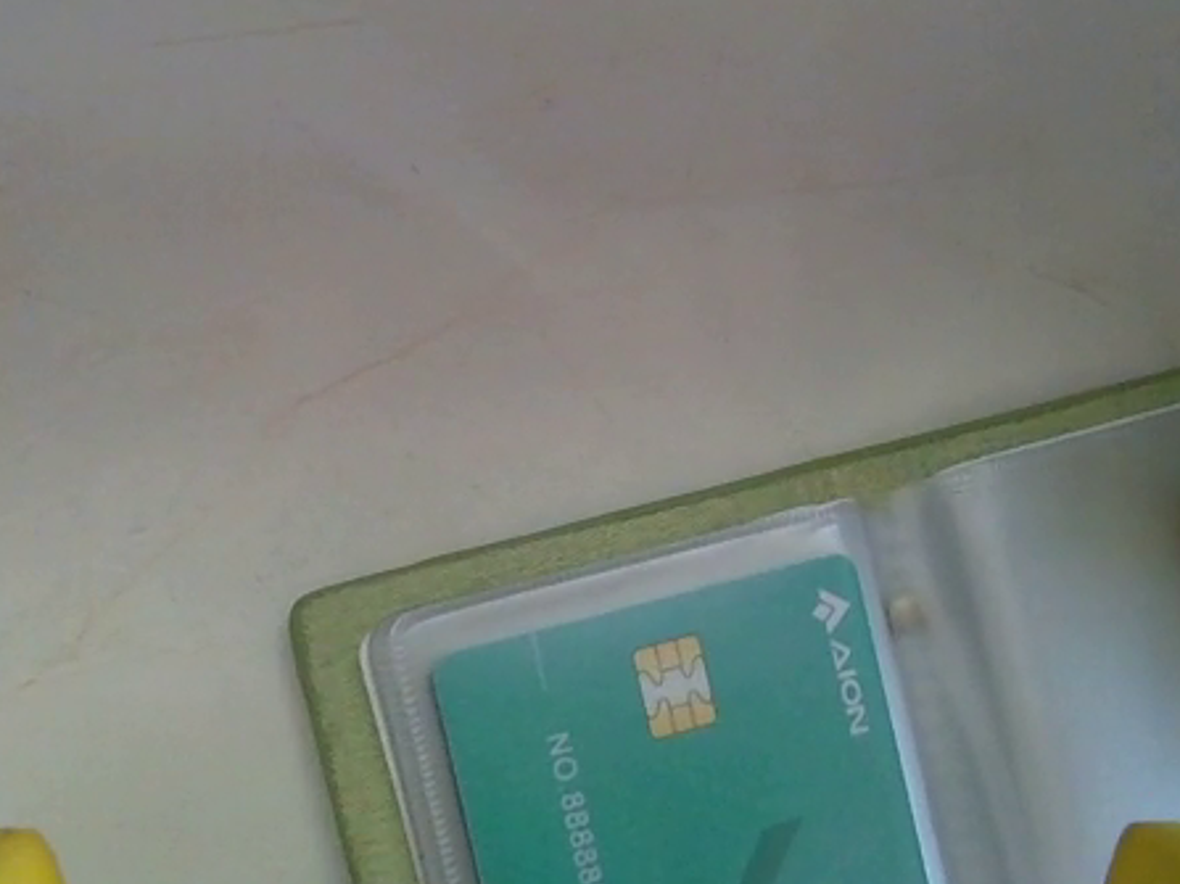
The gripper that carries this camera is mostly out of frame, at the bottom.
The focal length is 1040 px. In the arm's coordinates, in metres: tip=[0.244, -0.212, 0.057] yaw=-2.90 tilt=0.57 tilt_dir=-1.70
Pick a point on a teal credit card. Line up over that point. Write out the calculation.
Teal credit card: at (687, 811)
Where the gripper would land: (526, 811)
Error right in the image ≈ 0.019 m
Error up in the image ≈ -0.001 m
Image right, in the arm's axes = (cos(yaw), sin(yaw)) = (cos(-2.90), sin(-2.90)) = (-0.971, -0.239)
Image up, in the arm's axes = (-sin(yaw), cos(yaw)) = (0.239, -0.971)
Move = error right * image right + error up * image up = 0.019 * (-0.971, -0.239) + (-0.001) * (0.239, -0.971) = (-0.019, -0.004) m
New position = tip + move = (0.244, -0.212) + (-0.019, -0.004) = (0.225, -0.216) m
Distance to move = sqrt((-0.019)^2 + (-0.004)^2) = 0.019 m
Lined up before moving (within 0.02 m)? 0.019 < 0.02, so yes
